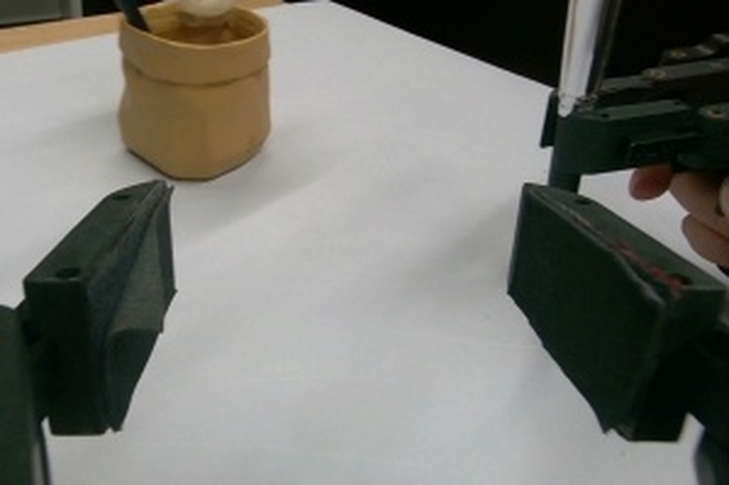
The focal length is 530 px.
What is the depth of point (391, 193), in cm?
30.9
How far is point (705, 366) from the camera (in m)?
0.066
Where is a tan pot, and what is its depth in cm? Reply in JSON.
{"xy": [193, 98], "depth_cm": 25.7}
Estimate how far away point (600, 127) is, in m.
0.179
